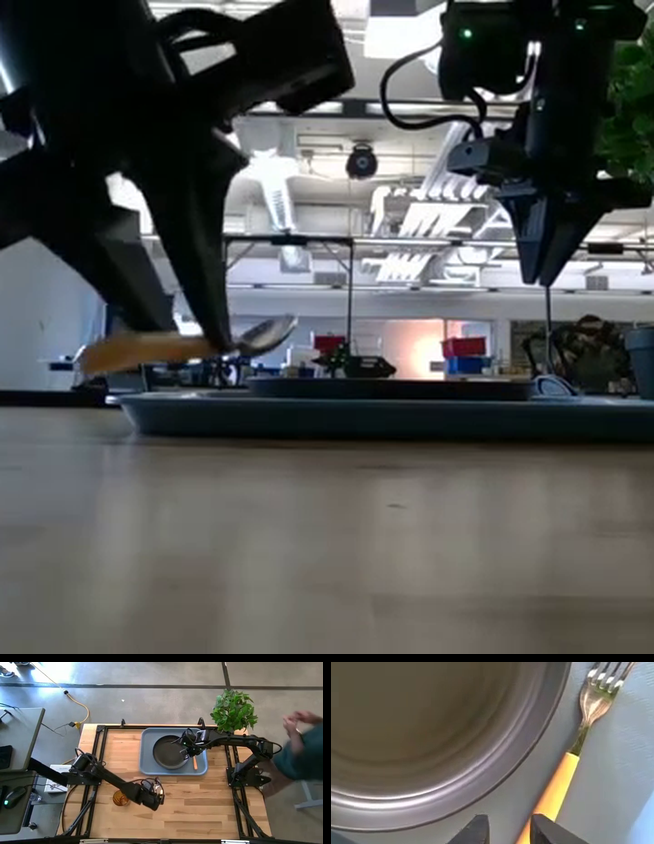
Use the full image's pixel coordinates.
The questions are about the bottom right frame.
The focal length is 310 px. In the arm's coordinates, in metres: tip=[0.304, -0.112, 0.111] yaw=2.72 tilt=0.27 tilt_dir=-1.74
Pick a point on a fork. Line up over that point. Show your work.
Fork: at (578, 744)
Where the gripper would land: (508, 783)
Gap right in the image ~ 0.049 m
Gap up in the image ~ 0.028 m
Image right, in the arm's axes = (cos(yaw), sin(yaw)) = (cos(2.72), sin(2.72)) = (-0.912, 0.409)
Image up, in the arm's axes = (-sin(yaw), cos(yaw)) = (-0.409, -0.912)
Move = gap right * image right + gap up * image up = 0.049 * (-0.912, 0.409) + 0.028 * (-0.409, -0.912) = (-0.056, -0.005) m
New position = tip + move = (0.304, -0.112) + (-0.056, -0.005) = (0.248, -0.117) m
Distance to move = sqrt((-0.056)**2 + (-0.005)**2) = 0.056 m
Lined up before moving (within 0.02 m)? 0.056 >= 0.02, so no
